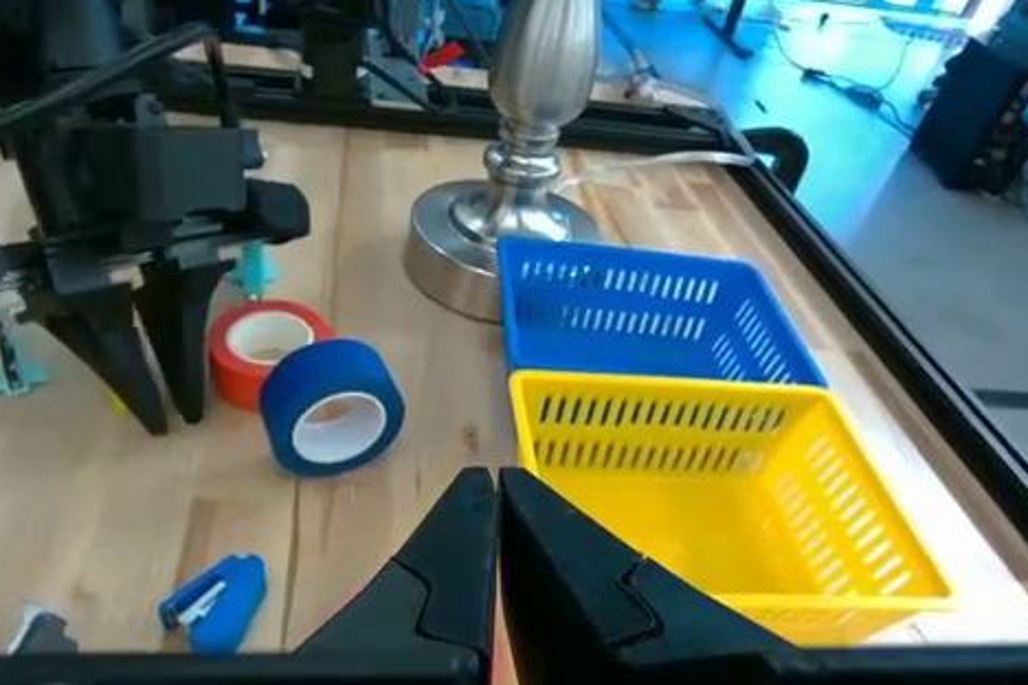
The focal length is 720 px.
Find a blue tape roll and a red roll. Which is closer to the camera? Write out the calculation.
Blue tape roll: at (330, 376), depth ≈ 29.6 cm
Red roll: at (262, 330), depth ≈ 37.4 cm
Depths: 29.6 < 37.4
Closer: blue tape roll
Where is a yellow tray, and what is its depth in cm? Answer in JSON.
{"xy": [717, 468], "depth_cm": 35.2}
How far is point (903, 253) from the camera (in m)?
2.56
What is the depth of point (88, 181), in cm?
27.3
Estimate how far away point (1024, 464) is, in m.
0.37
